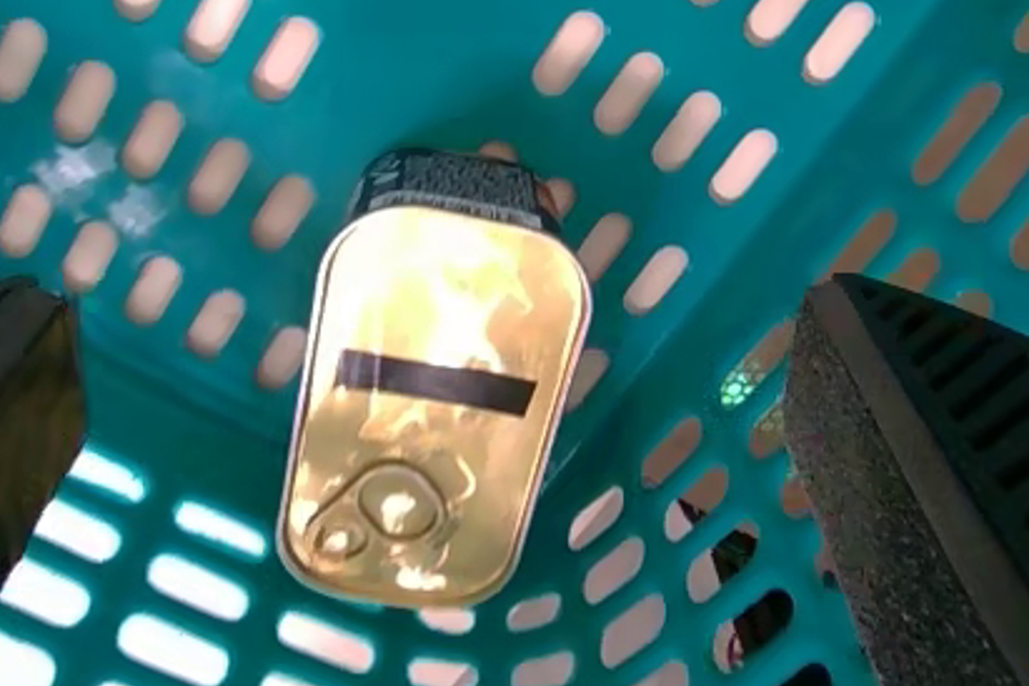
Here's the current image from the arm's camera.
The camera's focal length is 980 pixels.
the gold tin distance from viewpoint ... 0.214 meters.
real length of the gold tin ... 0.107 meters.
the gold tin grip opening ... 0.055 meters.
